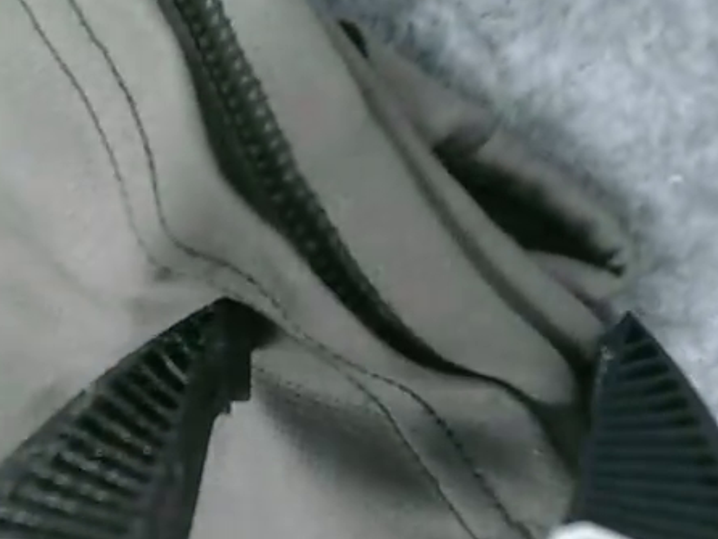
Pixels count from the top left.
[request] How far off is the spot at (422, 203) from the spot at (214, 55)?
(1) 8 cm (2) 2 cm (3) 4 cm (4) 16 cm
[reply] (3)
[request] What depth does the camera see the spot at (469, 264) at?
(1) 5 cm (2) 11 cm
[reply] (2)
[request] distance the spot at (203, 219) and the spot at (469, 264)
I need it in cm. Round it.
[reply] 4 cm.
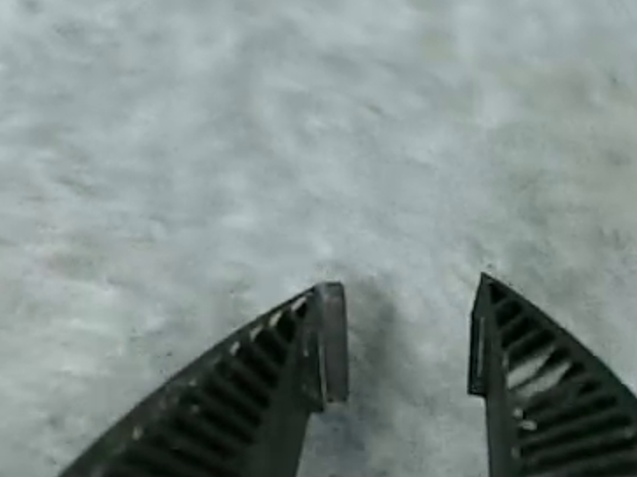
[request] How far off is the spot at (183, 209) from the spot at (218, 92) (cm)? Round it.
[reply] 2 cm.
[request] What depth does the camera see the spot at (183, 209) at?
(1) 13 cm (2) 22 cm (3) 38 cm
[reply] (1)
[request] distance the spot at (348, 151) and the spot at (606, 79)
I need it in cm. Round it.
[reply] 5 cm.
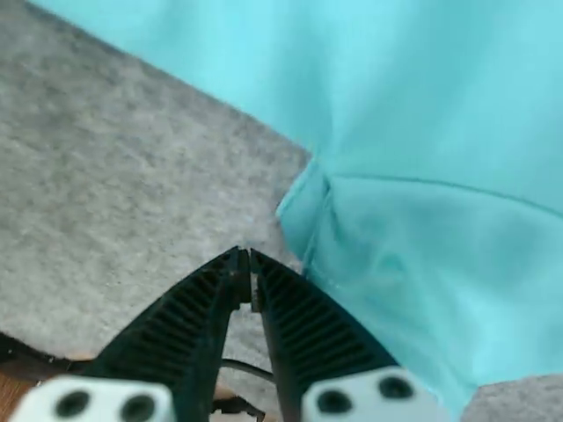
[request] How far off is the spot at (197, 236) from the shirt at (309, 198)?
(1) 4 cm (2) 7 cm
[reply] (1)
[request] What depth does the camera see the shirt at (309, 198) at?
(1) 6 cm (2) 3 cm (3) 12 cm (4) 1 cm
[reply] (3)
[request] distance the spot at (362, 114) and the spot at (116, 74)
(1) 4 cm (2) 6 cm
[reply] (2)
